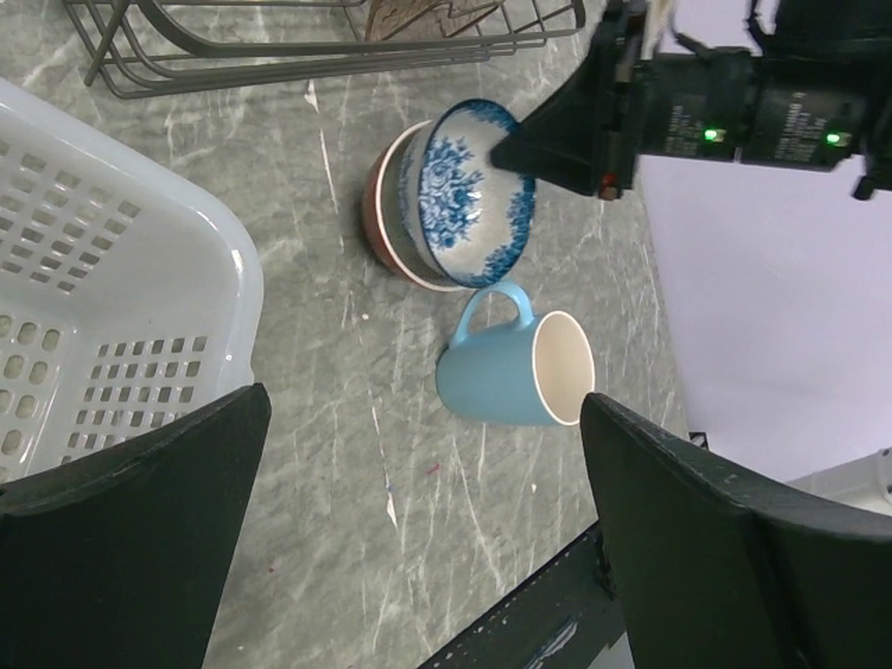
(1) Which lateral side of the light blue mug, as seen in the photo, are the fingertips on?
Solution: left
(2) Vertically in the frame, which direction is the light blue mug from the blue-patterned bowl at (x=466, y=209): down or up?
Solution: down
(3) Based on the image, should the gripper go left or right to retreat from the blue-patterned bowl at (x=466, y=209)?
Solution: left
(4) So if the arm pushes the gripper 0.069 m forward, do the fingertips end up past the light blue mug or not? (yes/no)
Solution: no
